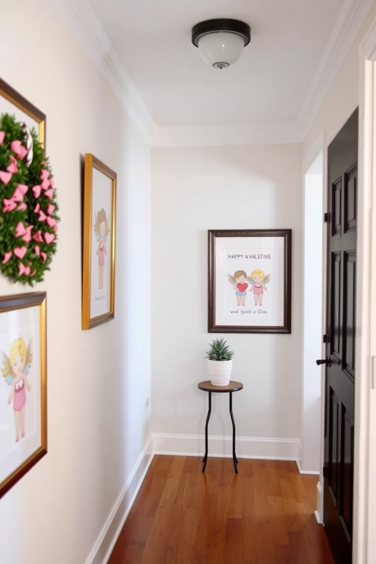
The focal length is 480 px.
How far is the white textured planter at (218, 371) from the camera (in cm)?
358.2
